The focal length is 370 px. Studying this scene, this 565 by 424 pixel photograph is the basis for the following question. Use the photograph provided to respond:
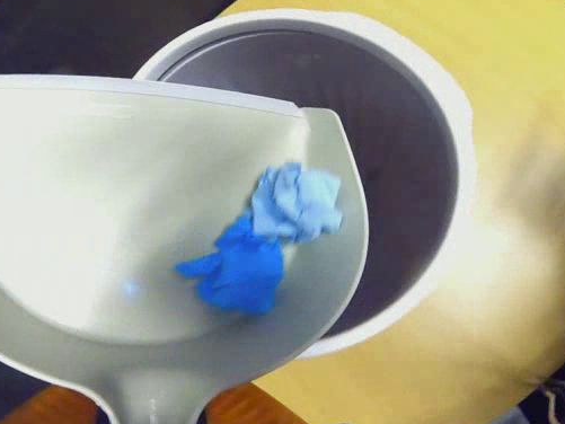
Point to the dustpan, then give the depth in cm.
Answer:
(103, 215), 14.1 cm

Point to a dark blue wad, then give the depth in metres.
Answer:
(243,273), 0.155 metres

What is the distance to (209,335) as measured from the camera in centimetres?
14.5

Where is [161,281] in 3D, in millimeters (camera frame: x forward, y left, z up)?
(146, 51, -34)

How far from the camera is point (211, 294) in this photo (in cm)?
14.9

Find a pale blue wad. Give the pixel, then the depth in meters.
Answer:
[294, 201], 0.172 meters

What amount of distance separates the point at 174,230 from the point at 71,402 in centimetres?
9.2

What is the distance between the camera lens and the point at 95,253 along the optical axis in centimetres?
13.7

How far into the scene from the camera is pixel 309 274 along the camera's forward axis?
0.545 feet

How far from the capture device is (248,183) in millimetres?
173

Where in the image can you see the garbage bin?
(407, 159)

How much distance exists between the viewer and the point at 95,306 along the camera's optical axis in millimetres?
131

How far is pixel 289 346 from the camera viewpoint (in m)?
0.133

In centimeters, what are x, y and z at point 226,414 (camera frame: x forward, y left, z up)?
(10.1, 1.3, -7.5)

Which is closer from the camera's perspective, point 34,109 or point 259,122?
point 34,109

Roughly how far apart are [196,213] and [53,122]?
82 mm

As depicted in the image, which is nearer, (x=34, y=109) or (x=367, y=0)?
(x=34, y=109)

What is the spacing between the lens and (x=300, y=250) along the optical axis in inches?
6.89

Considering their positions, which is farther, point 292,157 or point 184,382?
point 292,157

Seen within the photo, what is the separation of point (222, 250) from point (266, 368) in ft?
0.201

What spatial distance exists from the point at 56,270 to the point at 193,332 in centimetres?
6.7
